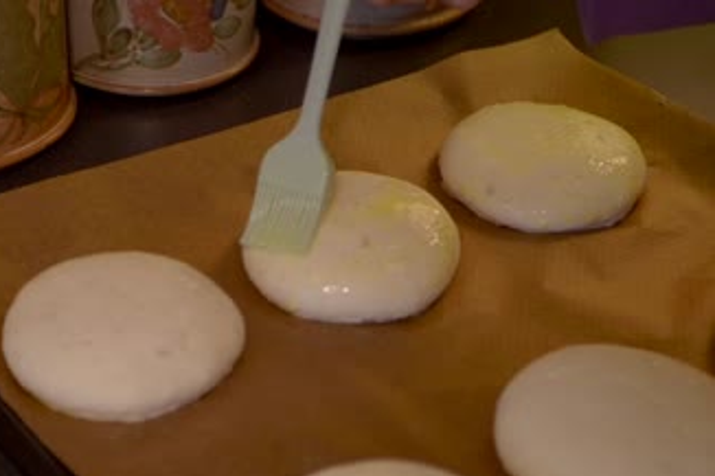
1. How long is the egg-washed bun seen at (121,336) physically in inches? Answer in JSON.
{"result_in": 4.1}
